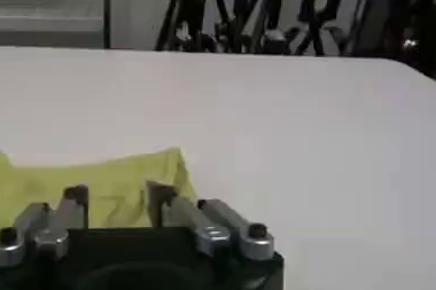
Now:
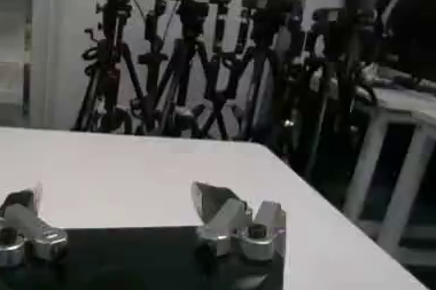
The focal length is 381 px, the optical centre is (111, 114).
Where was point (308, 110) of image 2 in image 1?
[431, 28]
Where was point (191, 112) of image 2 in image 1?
[283, 37]
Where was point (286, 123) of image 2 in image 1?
[405, 43]
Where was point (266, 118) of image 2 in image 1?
[375, 41]
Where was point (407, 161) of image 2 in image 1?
out of view
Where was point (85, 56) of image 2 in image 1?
out of view
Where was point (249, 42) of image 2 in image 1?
out of view
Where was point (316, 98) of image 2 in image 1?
out of view
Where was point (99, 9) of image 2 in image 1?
out of view
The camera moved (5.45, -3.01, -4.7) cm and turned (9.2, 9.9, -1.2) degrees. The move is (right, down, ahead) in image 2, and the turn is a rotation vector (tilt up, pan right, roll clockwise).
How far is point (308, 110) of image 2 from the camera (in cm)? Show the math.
In image 1: (431, 28)
Lens distortion: too large to triangulate
Estimated depth ≈ 136.4 cm
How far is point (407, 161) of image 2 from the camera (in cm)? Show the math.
In image 1: out of view, so can't triangulate
Estimated depth ≈ 119.1 cm
